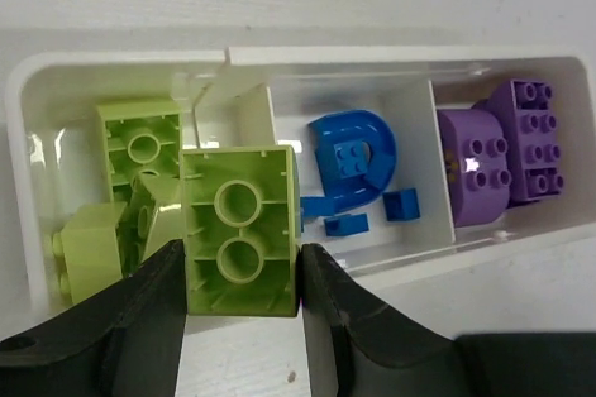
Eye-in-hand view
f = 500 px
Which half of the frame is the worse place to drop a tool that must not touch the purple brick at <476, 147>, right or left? Right
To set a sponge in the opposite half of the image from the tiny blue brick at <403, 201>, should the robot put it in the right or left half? Left
